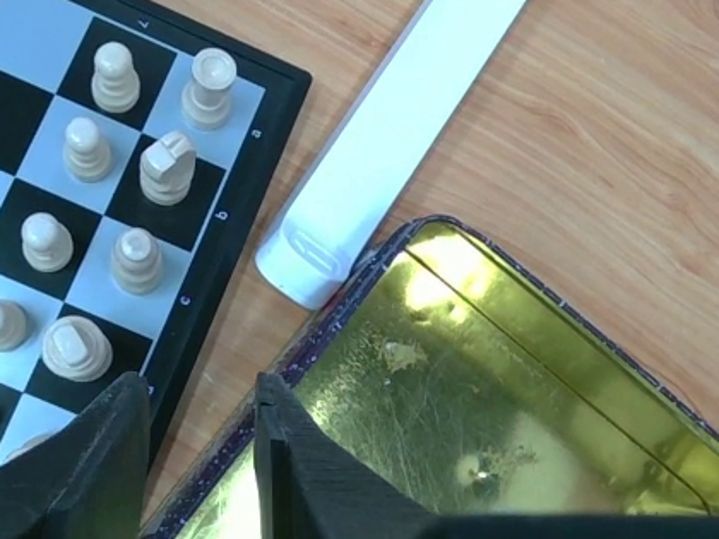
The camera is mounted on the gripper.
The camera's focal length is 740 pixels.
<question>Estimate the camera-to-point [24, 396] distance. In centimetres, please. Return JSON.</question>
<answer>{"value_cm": 21.6}</answer>
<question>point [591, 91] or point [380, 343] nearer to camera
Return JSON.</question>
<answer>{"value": "point [380, 343]"}</answer>
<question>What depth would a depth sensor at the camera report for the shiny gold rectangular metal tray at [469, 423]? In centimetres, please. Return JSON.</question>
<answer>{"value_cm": 27.4}</answer>
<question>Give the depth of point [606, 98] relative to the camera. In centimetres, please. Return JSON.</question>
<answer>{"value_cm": 31.9}</answer>
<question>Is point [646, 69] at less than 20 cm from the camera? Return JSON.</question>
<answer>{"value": false}</answer>
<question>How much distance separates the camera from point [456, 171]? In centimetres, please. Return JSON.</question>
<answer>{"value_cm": 29.3}</answer>
